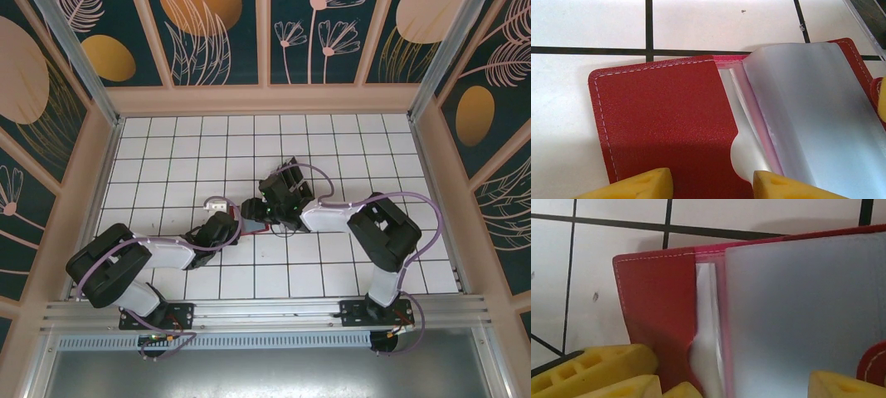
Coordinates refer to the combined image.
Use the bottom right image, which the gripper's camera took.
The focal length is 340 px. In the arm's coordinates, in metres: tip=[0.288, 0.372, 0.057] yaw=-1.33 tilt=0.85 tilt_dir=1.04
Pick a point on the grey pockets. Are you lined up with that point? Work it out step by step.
Grey pockets: at (820, 315)
Where the gripper would land, going straight down: (788, 371)
Error right in the picture ≈ 0.013 m
Error up in the picture ≈ 0.019 m
Picture right, in the arm's axes = (cos(yaw), sin(yaw)) = (cos(-1.33), sin(-1.33)) = (0.238, -0.971)
Picture up, in the arm's axes = (-sin(yaw), cos(yaw)) = (0.971, 0.238)
Move = error right × picture right + error up × picture up = 0.013 × (0.238, -0.971) + 0.019 × (0.971, 0.238) = (0.022, -0.008) m
Target = tip + move = (0.288, 0.372) + (0.022, -0.008) = (0.310, 0.364) m
Distance to move = √(0.022² + (-0.008)²) = 0.023 m
Lined up (within 0.02 m)? 0.023 ≥ 0.02, so no
